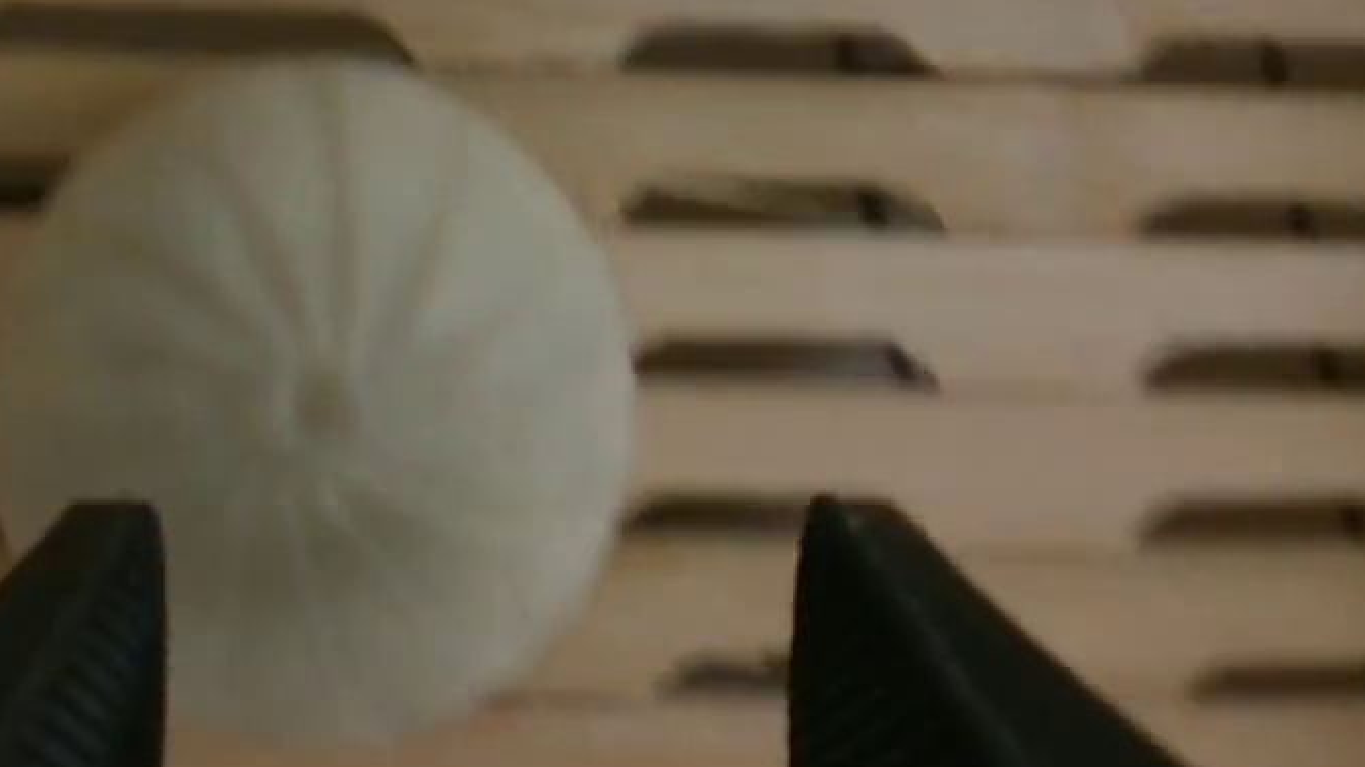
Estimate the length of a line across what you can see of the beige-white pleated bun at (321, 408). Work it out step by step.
Actual span ≈ 5.4 cm
Opposite edges: (85, 152), (544, 650)
Span in pixels = √((544 - 85)² + (650 - 152)²) = 677 px
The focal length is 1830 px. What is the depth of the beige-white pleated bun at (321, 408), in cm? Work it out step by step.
Distance = focal length · actual span / span in pixels = 1830 · 5.4 / 677 = 14.6 cm
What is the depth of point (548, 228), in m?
0.148
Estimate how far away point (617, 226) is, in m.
0.177
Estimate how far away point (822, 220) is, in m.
0.180
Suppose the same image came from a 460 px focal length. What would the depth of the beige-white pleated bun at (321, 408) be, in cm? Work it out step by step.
Distance = focal length · actual span / span in pixels = 460 · 5.4 / 677 = 3.7 cm
